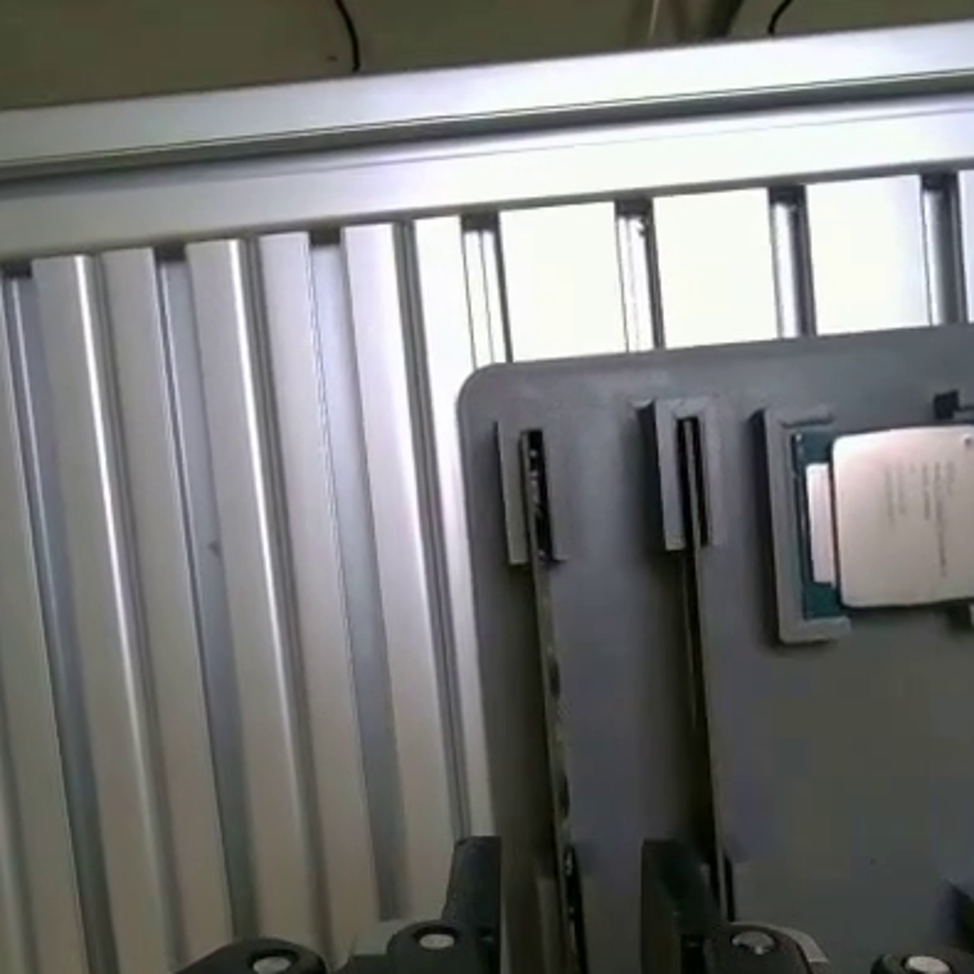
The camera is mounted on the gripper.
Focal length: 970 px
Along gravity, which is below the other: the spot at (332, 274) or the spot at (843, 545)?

The spot at (332, 274)

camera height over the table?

Approximately 25.4 cm

